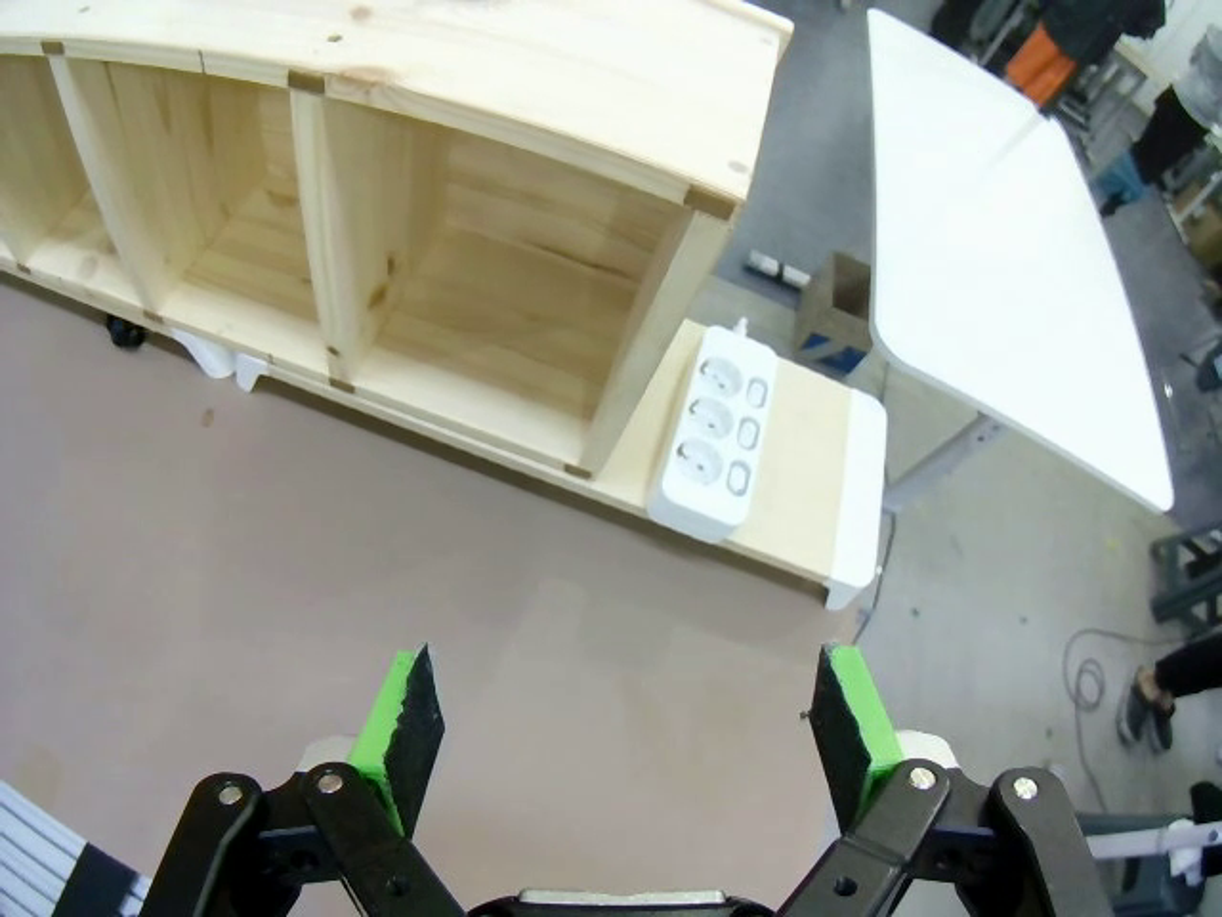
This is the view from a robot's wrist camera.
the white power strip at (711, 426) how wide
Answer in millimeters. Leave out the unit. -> 70
